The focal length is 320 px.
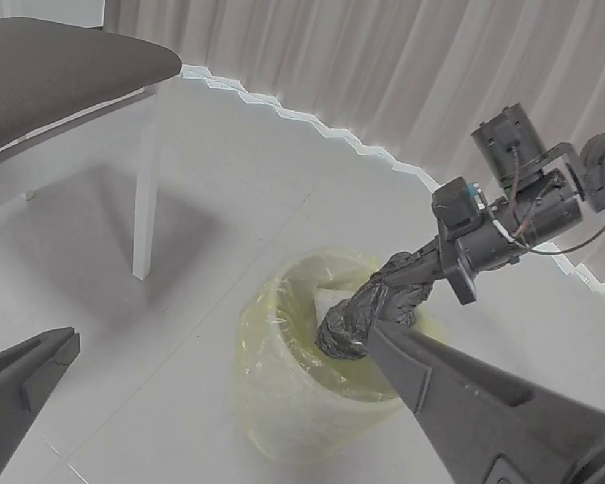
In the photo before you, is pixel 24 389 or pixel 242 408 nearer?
pixel 24 389

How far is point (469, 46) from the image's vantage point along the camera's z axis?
110.8 centimetres

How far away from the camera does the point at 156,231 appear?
2.250 ft

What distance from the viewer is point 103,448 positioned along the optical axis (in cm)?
36.7

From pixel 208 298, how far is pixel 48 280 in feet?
1.047

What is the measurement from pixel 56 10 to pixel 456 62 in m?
2.112

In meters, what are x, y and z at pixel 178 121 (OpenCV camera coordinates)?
(-0.465, -0.455, 1.089)

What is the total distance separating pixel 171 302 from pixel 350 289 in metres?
0.333

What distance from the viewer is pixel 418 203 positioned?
4.189ft

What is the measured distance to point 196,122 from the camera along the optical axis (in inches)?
44.48

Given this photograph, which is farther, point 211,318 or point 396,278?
point 211,318

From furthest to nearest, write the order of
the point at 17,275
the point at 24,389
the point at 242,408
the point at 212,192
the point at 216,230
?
1. the point at 212,192
2. the point at 216,230
3. the point at 17,275
4. the point at 242,408
5. the point at 24,389

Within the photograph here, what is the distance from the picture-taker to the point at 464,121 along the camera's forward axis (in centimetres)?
127.3

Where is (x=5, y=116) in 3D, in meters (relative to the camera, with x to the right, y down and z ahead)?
(-0.197, -0.078, 0.141)

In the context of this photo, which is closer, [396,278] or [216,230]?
[396,278]

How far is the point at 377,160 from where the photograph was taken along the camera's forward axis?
144.8 centimetres

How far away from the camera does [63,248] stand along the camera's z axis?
0.543 metres

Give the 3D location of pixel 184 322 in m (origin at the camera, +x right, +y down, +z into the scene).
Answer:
(-0.211, 0.156, 0.567)

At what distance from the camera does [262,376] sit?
35.5 centimetres

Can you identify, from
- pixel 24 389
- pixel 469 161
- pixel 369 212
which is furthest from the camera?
pixel 469 161

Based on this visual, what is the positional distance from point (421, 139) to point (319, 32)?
653 millimetres

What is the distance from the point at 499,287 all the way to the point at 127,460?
113.9 centimetres

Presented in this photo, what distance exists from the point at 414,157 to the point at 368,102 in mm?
324
